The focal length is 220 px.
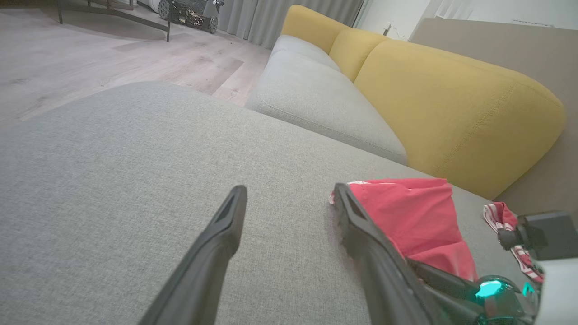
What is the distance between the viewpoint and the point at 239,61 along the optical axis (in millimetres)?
2176

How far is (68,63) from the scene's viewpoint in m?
1.040

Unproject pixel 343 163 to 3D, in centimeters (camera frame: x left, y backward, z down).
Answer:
(-9.8, -39.4, -1.7)

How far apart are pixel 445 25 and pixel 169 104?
168.8cm

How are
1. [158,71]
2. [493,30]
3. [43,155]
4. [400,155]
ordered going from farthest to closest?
[158,71] → [493,30] → [400,155] → [43,155]

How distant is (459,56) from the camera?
803 mm

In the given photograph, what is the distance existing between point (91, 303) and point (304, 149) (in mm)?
319

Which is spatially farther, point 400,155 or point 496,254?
point 400,155

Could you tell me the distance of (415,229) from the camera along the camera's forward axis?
9.58 inches

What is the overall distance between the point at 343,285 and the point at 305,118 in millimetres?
505

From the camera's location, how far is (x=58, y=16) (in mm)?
1477

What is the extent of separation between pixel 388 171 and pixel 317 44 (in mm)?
2614

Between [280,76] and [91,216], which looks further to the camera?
[280,76]

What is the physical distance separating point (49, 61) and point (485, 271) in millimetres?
1742

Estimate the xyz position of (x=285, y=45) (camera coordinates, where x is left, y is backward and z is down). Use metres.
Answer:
(0.026, -1.745, -1.014)

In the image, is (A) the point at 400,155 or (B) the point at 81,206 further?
(A) the point at 400,155

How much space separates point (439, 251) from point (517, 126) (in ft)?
2.038

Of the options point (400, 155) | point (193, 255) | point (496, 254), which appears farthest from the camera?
point (400, 155)

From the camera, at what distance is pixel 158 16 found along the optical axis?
253.8 centimetres

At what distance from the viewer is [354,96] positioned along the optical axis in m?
0.986

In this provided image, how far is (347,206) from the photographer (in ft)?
0.291

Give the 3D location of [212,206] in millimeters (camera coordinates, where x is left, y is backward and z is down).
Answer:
(78, -227, 36)

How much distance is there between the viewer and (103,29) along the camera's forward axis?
157.8 centimetres
